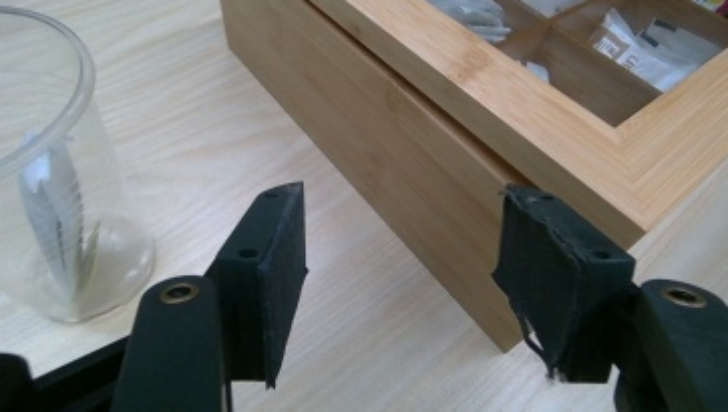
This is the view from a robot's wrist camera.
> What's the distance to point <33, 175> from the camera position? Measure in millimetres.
103 mm.
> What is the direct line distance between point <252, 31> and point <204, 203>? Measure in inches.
4 in.
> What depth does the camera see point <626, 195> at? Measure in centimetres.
10 cm.
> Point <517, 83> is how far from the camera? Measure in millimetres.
125 mm.
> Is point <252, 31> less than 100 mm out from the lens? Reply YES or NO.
NO.
